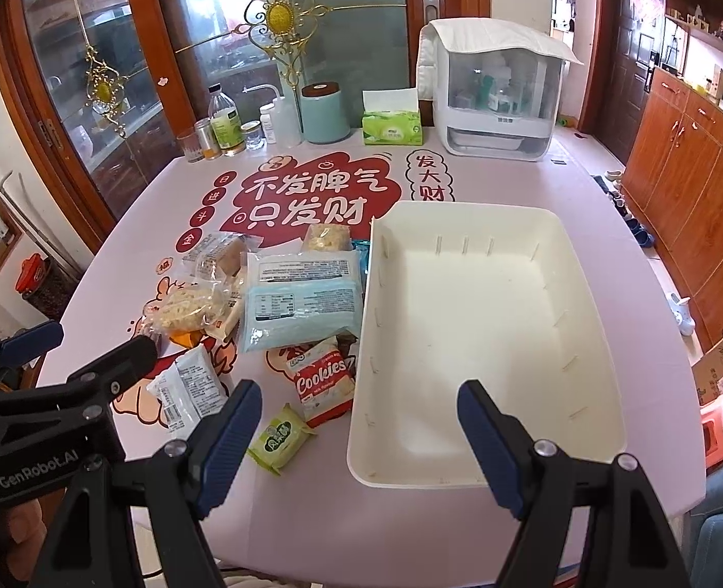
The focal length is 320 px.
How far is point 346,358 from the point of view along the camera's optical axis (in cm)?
33.4

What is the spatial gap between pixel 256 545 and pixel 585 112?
365.0 cm

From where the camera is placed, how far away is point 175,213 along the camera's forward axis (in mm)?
586

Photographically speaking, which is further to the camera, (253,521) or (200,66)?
(200,66)

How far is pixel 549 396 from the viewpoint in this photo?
29.4 centimetres

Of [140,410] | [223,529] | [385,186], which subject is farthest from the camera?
[385,186]

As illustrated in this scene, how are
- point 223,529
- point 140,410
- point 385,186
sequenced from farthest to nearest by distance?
point 385,186
point 140,410
point 223,529

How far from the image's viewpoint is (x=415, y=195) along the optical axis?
0.528 meters

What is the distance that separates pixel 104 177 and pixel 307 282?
1561 mm

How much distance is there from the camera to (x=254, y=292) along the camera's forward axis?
0.343 m

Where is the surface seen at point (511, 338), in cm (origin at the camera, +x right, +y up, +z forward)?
(17.9, -5.2, 34.4)

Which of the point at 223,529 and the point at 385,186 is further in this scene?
the point at 385,186

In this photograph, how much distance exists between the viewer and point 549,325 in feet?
1.135

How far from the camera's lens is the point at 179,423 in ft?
0.901

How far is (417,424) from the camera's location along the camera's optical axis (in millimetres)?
298

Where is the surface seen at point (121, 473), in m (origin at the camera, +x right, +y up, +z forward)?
(-0.070, -0.052, 0.060)

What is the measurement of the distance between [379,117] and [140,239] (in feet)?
1.904

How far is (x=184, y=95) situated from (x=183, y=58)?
0.373 ft

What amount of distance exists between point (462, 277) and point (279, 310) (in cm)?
23.8

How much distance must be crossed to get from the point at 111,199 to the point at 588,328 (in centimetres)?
165.6

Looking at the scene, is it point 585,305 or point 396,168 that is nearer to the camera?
point 585,305

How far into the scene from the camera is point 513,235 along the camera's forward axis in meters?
0.390

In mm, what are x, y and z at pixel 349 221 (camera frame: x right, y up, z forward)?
(-20, 116, 498)
